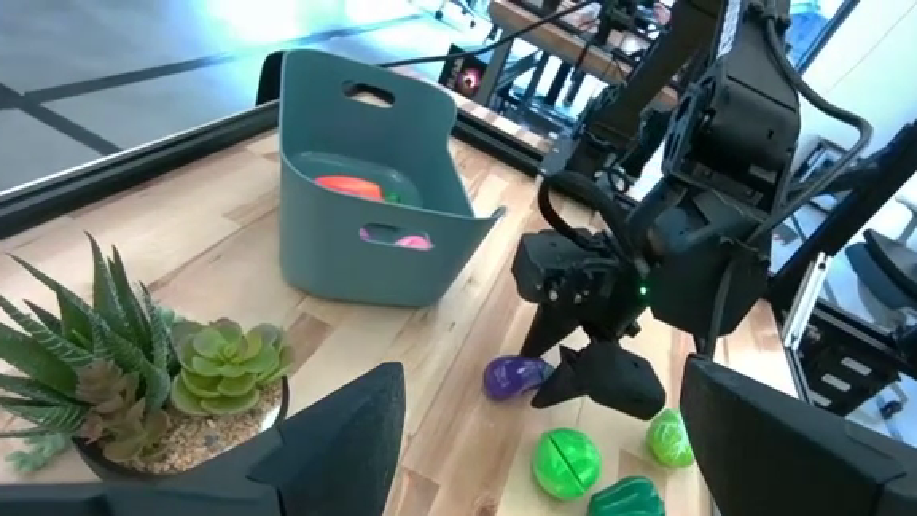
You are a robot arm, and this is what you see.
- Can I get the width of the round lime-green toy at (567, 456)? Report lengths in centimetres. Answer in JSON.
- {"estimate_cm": 5.0}
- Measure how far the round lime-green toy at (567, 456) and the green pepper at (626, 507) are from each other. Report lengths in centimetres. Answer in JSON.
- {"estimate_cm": 5.4}
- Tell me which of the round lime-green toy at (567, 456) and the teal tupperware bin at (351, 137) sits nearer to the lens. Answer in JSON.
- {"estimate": "round lime-green toy"}
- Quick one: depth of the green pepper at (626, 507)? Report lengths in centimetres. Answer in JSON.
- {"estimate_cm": 36.5}
